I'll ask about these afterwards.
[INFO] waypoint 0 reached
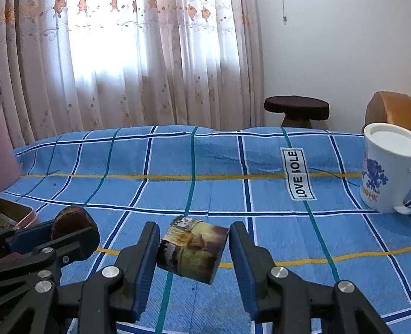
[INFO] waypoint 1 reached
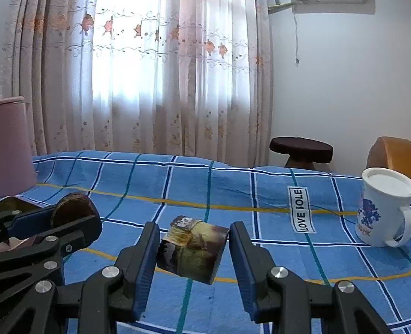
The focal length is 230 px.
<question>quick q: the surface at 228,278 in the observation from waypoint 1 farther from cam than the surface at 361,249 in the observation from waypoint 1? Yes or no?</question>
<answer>no</answer>
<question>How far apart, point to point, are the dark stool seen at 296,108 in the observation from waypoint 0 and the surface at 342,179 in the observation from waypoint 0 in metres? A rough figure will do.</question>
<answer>1.6 m</answer>
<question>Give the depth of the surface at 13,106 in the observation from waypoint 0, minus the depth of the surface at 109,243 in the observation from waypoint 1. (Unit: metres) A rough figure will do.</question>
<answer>0.4 m</answer>
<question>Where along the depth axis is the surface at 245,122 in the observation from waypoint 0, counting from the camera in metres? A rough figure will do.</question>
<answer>2.2 m</answer>
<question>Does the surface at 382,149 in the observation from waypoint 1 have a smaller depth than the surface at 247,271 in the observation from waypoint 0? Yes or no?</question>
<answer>no</answer>
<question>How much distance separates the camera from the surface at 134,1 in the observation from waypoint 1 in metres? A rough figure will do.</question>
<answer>1.1 m</answer>
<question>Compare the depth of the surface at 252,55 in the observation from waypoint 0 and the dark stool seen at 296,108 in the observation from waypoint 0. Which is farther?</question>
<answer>the surface at 252,55 in the observation from waypoint 0</answer>
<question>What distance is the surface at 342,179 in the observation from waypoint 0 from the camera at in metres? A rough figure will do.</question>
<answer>0.3 m</answer>
